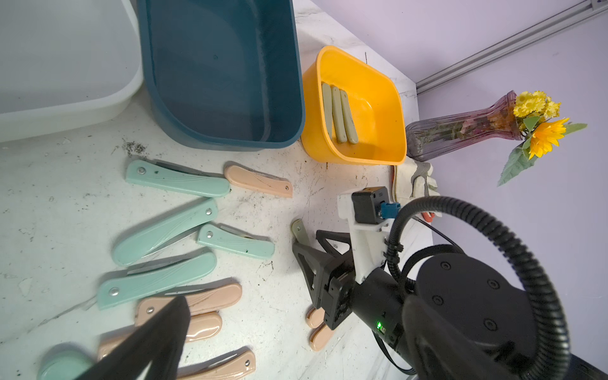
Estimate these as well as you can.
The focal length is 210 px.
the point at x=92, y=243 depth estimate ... 0.18m.
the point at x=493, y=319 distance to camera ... 0.14m.
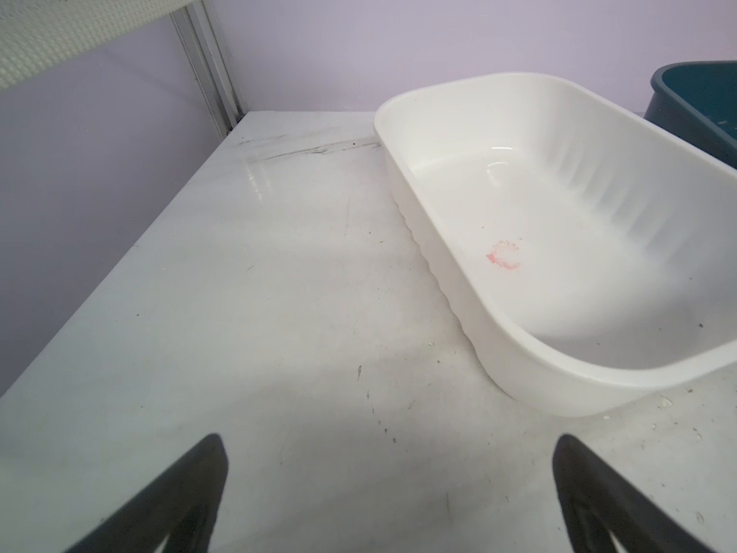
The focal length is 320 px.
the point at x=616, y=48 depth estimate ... 0.31m.
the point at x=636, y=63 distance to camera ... 0.31m.
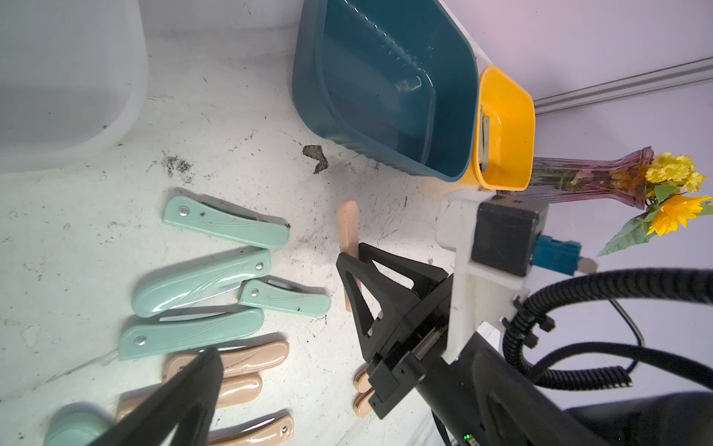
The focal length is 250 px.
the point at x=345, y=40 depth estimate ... 0.27m.
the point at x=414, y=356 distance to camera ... 0.15m.
